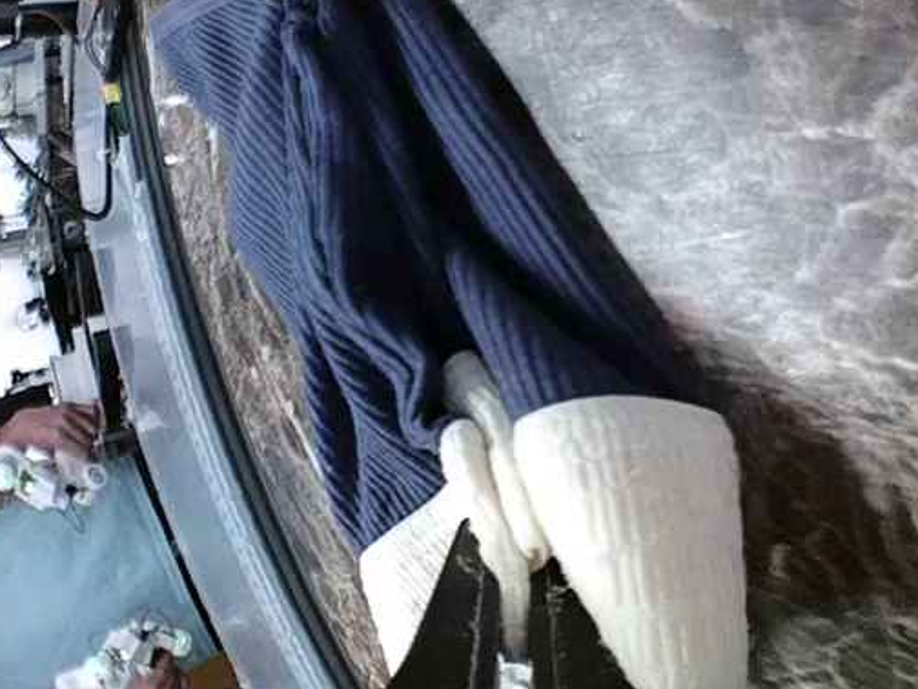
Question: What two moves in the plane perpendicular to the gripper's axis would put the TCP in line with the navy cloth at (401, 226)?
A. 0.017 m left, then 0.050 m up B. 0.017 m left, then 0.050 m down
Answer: A.

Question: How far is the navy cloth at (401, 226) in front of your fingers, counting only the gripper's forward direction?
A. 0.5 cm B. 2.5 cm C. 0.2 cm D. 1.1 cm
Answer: B.

